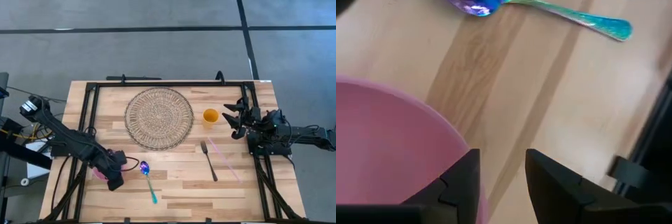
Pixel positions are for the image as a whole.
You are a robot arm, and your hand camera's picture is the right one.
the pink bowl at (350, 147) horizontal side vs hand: left
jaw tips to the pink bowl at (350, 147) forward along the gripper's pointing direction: 52 millimetres
